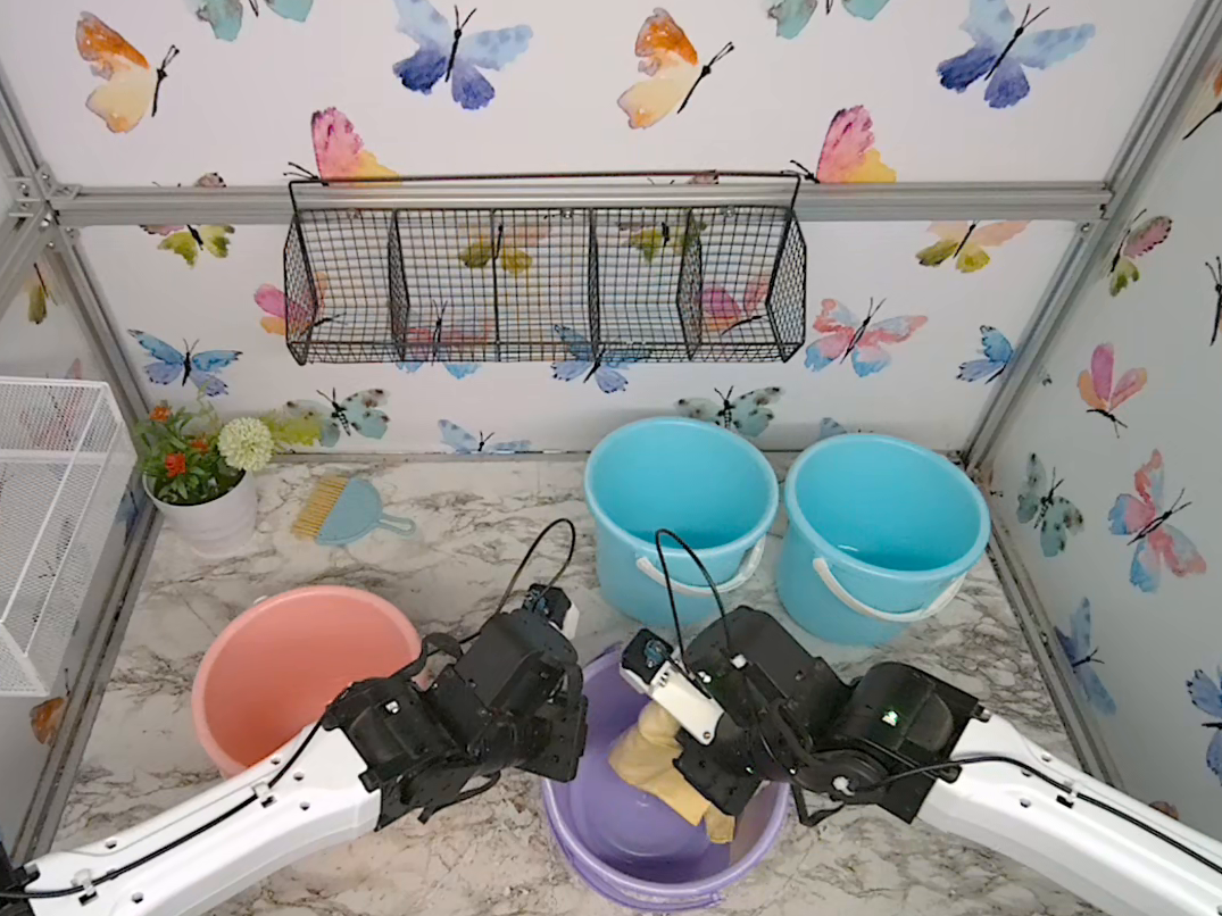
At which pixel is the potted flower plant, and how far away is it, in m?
(201, 476), 1.021 m
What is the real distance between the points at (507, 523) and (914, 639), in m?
0.534
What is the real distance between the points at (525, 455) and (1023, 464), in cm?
68.8
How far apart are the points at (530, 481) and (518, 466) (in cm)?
3.4
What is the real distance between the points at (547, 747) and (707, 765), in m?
0.123
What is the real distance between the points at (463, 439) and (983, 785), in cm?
90.4
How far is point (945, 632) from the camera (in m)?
1.051
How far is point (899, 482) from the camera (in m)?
0.969
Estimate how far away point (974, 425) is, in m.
1.226
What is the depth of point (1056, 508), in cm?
109.8
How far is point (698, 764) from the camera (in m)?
0.652
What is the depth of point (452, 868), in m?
0.870
